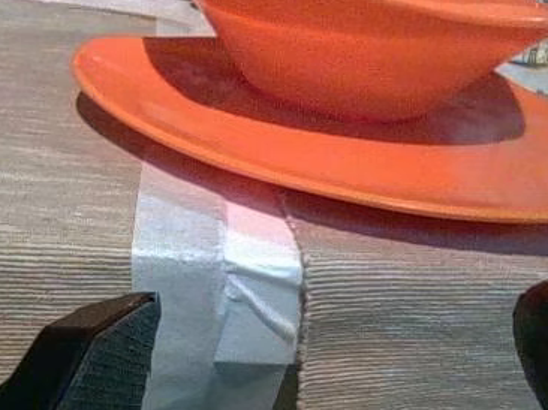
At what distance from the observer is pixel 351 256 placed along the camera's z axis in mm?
169

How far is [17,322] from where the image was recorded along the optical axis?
0.154m

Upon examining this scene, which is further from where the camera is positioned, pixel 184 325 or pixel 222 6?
pixel 222 6

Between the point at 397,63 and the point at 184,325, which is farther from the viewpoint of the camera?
the point at 397,63

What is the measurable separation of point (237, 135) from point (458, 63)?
0.084 metres

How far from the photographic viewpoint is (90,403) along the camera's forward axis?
0.248ft

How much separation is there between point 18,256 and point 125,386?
7.5 cm

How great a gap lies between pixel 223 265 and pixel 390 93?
0.114 meters

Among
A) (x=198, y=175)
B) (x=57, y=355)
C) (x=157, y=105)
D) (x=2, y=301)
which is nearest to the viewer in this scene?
(x=57, y=355)

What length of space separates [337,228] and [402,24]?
0.071 m

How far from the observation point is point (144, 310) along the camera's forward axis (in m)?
0.100

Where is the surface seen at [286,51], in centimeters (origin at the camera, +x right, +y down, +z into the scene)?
(0.5, -5.6, 22.9)

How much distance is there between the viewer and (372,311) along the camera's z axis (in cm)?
16.7

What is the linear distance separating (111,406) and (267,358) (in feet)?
0.313

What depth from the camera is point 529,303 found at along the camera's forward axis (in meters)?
0.096

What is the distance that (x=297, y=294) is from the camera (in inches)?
6.47

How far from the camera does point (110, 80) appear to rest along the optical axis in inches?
9.22

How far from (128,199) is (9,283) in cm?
4.2

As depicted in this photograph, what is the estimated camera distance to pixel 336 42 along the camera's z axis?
8.40 inches

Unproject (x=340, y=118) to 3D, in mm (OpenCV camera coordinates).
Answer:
(28, -35, 258)

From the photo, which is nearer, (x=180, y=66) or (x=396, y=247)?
(x=396, y=247)

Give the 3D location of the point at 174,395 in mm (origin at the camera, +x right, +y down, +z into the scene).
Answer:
(-29, 57, 179)

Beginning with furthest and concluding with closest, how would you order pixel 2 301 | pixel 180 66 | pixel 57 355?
pixel 180 66 > pixel 2 301 > pixel 57 355
